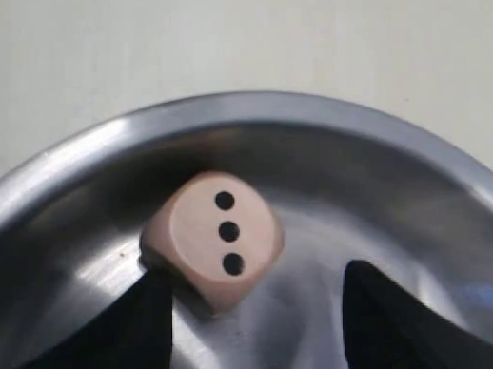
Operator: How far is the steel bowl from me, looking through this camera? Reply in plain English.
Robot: Around 12 cm.
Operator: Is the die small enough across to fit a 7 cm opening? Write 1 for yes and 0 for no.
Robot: 1
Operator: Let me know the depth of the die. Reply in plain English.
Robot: Roughly 12 cm from the viewpoint.
